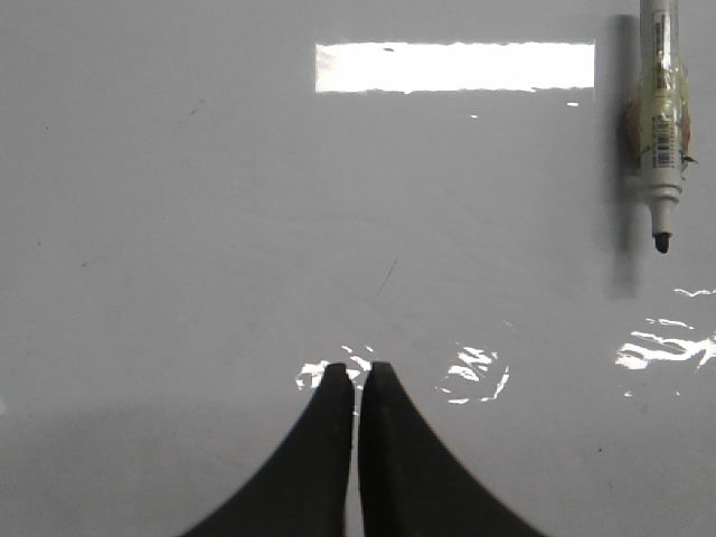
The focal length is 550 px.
the spot at pixel x=640, y=109 camera distance: 237 millimetres
3D distance between the spot at pixel x=640, y=109 and the spot at pixel x=517, y=148: 53 millimetres
est. distance the spot at pixel x=377, y=30 to the spot at pixel x=106, y=194: 134 millimetres
the spot at pixel x=106, y=194 z-depth: 213 millimetres
the spot at pixel x=46, y=279 distance from lens: 203 millimetres
distance from camera to the spot at pixel x=517, y=148: 241 millimetres
